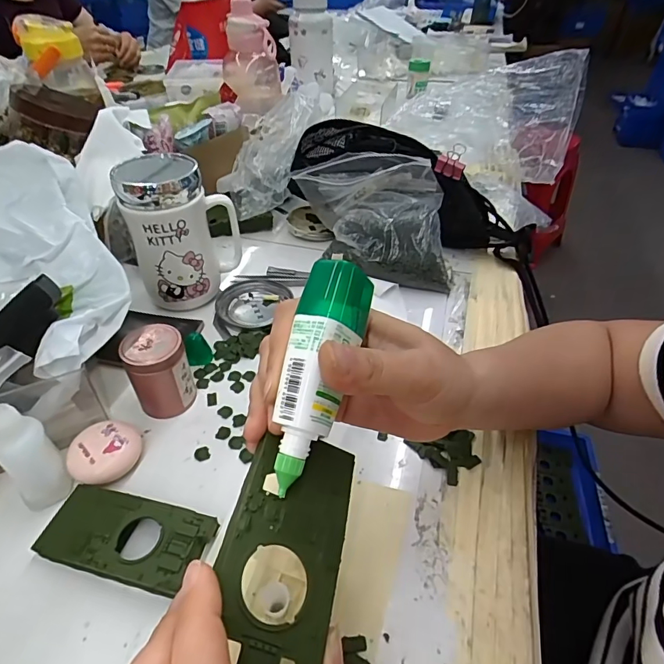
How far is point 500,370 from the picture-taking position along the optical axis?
0.840 ft

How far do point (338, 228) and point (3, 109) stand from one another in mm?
400

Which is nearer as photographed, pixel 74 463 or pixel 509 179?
pixel 74 463

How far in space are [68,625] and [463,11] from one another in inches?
106.49

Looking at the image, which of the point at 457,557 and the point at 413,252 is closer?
the point at 457,557

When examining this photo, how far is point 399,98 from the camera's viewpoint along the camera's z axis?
102.8 centimetres

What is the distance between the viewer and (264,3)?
212.4cm

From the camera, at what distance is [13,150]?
0.385m

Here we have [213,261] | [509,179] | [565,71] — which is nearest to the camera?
[213,261]

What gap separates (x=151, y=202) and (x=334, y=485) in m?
0.303

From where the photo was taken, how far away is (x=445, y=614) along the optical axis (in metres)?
0.261

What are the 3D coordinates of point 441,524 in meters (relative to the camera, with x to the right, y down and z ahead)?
(0.074, 0.130, 0.300)

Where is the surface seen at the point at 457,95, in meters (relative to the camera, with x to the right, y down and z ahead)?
(0.189, -0.358, 0.664)

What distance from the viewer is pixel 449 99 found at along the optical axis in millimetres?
660

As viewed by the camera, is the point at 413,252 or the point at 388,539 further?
the point at 413,252

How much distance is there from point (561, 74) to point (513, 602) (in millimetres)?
658

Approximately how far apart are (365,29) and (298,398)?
6.020 feet

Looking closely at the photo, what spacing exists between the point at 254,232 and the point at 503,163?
39.1 cm

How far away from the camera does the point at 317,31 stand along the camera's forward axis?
3.241 feet

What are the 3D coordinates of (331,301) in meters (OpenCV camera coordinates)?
(0.000, -0.014, 0.195)

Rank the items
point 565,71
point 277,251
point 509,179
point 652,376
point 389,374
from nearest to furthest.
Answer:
1. point 389,374
2. point 652,376
3. point 277,251
4. point 565,71
5. point 509,179

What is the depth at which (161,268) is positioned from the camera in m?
0.419

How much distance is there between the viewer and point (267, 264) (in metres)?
0.519
